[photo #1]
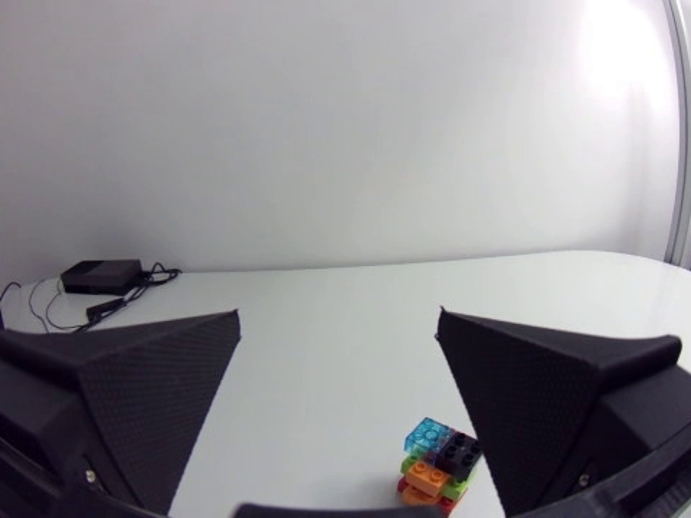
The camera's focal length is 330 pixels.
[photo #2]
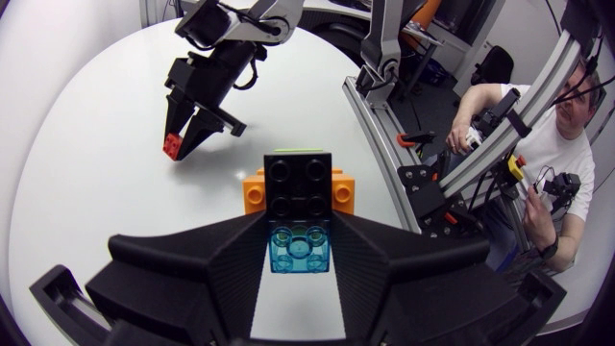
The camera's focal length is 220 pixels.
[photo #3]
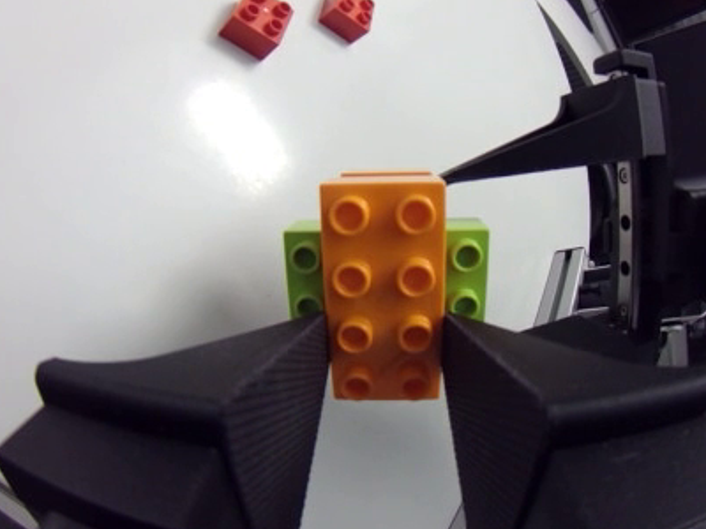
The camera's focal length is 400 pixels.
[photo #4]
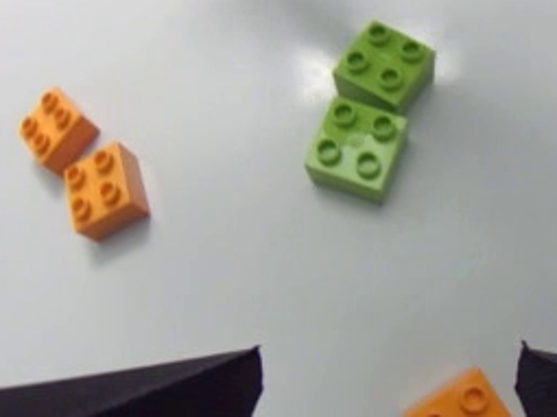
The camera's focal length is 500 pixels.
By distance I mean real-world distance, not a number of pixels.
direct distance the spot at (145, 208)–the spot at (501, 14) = 18.8 centimetres
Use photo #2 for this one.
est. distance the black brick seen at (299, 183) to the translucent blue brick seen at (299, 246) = 3.3 centimetres
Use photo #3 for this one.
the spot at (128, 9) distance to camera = 14.8 centimetres
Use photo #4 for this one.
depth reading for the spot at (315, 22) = 22.9 centimetres
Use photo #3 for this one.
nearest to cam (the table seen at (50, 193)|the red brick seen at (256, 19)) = the table
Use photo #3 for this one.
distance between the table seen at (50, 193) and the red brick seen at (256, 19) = 13.5 centimetres
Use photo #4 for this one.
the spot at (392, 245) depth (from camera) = 18.9 centimetres
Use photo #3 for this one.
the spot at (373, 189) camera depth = 9.7 centimetres
